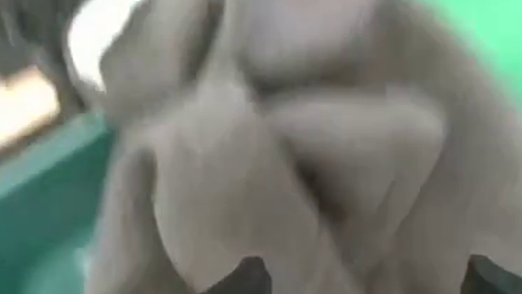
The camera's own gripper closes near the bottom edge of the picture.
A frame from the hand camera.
In the approach direction, what's the distance between the fingertips and the towel @ <333, 184>?
(a) 28 mm (b) 49 mm

(b) 49 mm

Give the horizontal offset in the image from the fingertips to the towel @ <333, 184>. I need it in millimetres.

Left: 7 mm.

The towel @ <333, 184>: how far above or below the gripper axis, as the wrist camera sees it? I need it in millimetres.

Up: 9 mm.

